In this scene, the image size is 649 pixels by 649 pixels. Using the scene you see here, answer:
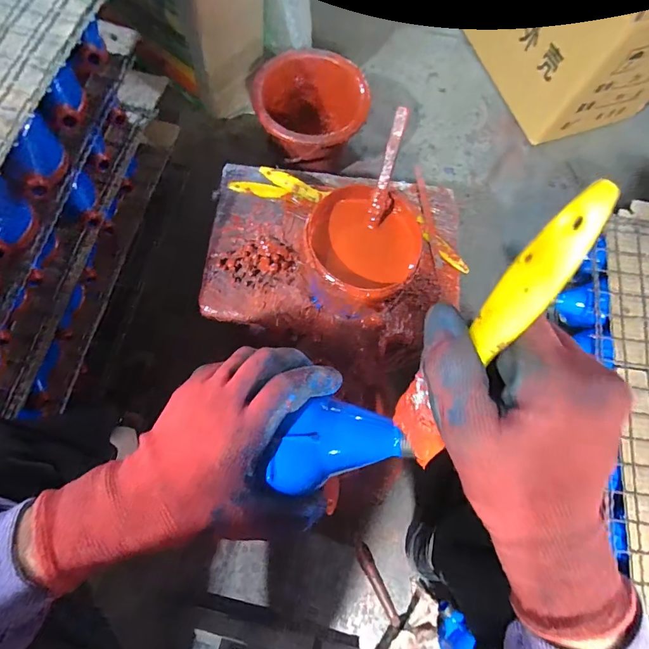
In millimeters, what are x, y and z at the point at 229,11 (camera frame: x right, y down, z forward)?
(-175, -575, 721)

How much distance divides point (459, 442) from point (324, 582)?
1.994 ft

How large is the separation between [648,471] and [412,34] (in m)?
1.122

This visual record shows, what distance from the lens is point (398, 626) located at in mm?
623

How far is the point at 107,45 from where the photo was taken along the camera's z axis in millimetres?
550

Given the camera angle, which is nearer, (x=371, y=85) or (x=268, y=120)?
(x=268, y=120)

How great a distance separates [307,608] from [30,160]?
28.48 inches

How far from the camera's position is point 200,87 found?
827 mm

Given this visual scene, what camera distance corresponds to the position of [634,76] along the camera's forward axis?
0.791 meters

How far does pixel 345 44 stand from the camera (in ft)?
3.400

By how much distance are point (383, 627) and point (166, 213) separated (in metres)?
0.815

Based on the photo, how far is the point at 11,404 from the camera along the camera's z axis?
0.499 meters

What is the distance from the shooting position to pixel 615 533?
52.2cm

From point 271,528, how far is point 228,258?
449mm

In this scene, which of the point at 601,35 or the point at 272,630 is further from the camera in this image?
the point at 601,35

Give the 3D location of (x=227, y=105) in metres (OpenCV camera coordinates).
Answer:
(-0.215, -0.487, 0.872)

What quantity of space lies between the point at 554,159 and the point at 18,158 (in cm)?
102.9

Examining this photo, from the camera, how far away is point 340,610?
63.4 centimetres

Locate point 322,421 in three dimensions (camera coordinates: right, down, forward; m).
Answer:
(-0.001, 0.060, 0.245)

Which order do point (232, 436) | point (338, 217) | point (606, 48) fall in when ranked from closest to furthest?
point (232, 436)
point (338, 217)
point (606, 48)

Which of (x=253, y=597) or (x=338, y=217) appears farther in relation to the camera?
(x=253, y=597)

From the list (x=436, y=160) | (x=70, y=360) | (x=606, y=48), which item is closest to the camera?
(x=70, y=360)

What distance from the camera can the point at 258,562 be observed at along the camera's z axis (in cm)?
64.5
